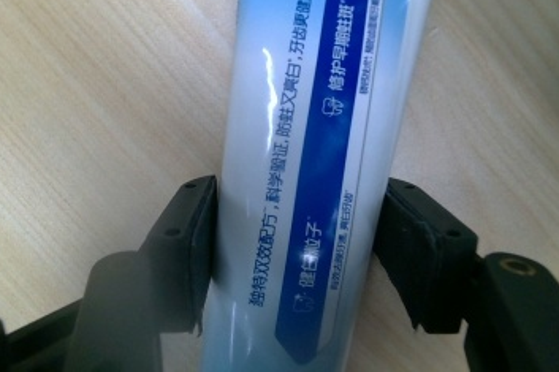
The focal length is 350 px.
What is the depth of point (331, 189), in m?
0.073
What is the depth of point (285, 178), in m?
0.072
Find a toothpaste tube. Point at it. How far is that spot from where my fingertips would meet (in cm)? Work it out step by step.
Where the fingertips would meet: pixel (292, 201), depth ≈ 11.2 cm
Toothpaste tube: pixel (328, 45), depth ≈ 7.1 cm
Ahead = object depth - fingertip depth = 7.1 - 11.2 = -4.1 cm
Right of the fingertips ≈ 0.4 cm
Down from the fingertips ≈ -3.5 cm
Total distance = √(ahead² + right² + down²) = √((-4.1)² + 0.4² + (-3.5)²) = 5.4 cm
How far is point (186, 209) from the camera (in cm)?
7.5
